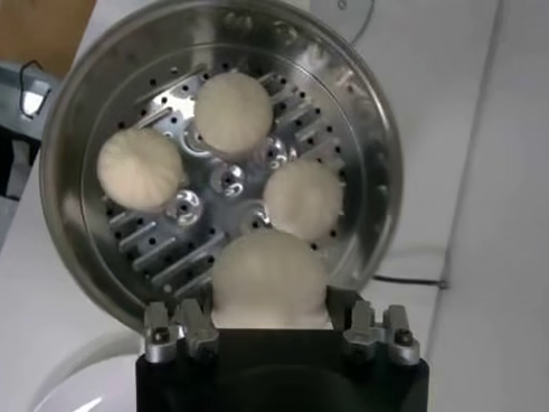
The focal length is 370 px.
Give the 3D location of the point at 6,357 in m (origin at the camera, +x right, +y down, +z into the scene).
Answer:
(-0.343, 0.194, 0.442)

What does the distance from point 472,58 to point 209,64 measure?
1.486 ft

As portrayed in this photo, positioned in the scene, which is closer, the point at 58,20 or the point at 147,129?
the point at 147,129

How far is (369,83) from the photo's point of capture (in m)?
0.323

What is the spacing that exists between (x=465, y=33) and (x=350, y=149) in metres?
0.384

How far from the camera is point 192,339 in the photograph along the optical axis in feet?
0.475

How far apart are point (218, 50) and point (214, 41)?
0.41 inches

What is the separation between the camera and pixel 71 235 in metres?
0.291

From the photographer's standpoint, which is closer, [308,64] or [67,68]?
[308,64]

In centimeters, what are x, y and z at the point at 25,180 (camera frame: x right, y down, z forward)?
(-65.8, -6.6, 92.1)

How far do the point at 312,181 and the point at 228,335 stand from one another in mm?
195

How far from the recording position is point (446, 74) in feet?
1.941

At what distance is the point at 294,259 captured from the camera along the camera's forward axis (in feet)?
0.757

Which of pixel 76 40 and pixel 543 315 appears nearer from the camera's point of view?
pixel 543 315

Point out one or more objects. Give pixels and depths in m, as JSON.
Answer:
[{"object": "steamer", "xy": [71, 134], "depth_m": 0.313}]

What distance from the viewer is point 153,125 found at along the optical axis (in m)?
0.364

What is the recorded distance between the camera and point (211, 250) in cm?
35.8

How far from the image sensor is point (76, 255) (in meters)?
0.280
